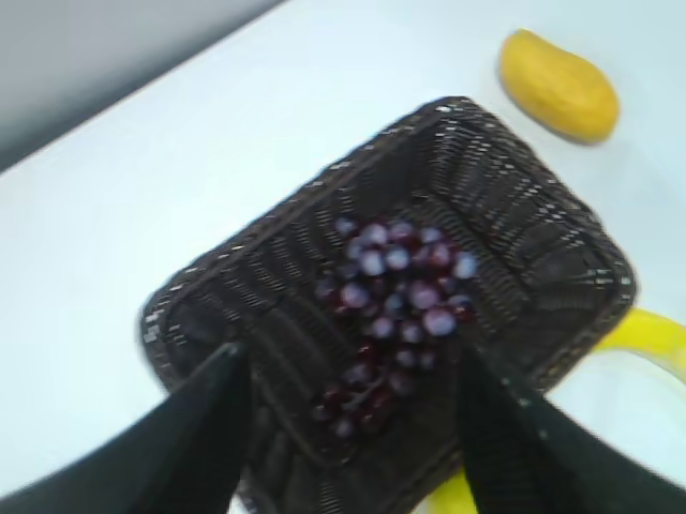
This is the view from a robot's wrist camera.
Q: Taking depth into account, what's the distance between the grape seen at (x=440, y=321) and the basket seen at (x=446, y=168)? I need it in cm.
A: 12.7cm
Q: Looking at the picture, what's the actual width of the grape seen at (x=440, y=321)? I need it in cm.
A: 2.5cm
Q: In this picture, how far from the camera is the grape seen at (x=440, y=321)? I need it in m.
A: 0.397m
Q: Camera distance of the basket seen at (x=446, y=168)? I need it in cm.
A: 43.4cm
